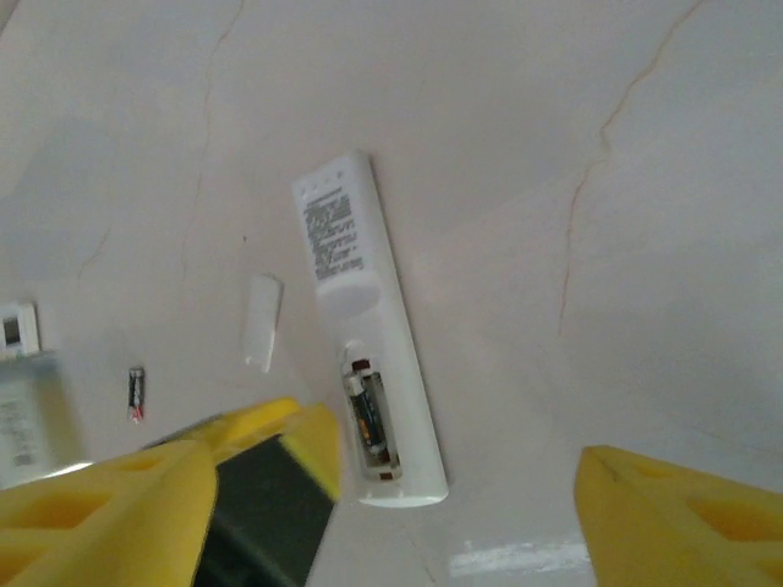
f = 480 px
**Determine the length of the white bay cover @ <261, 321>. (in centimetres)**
6.2 centimetres.

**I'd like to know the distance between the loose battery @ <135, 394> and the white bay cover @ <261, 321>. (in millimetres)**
162 millimetres.

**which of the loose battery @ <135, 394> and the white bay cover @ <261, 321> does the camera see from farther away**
The loose battery.

